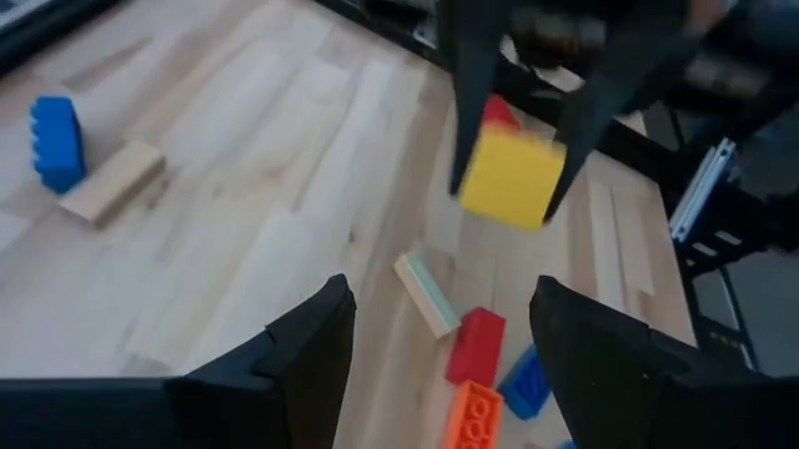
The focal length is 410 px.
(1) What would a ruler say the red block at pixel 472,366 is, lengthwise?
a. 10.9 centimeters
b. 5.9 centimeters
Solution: b.
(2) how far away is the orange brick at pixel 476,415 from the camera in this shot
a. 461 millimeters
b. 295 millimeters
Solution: b.
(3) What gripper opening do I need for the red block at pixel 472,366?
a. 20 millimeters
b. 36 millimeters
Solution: b.
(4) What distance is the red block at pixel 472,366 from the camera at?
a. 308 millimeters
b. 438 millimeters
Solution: a.
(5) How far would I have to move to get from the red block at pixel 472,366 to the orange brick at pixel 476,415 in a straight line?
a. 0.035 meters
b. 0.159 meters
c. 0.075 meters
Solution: a.
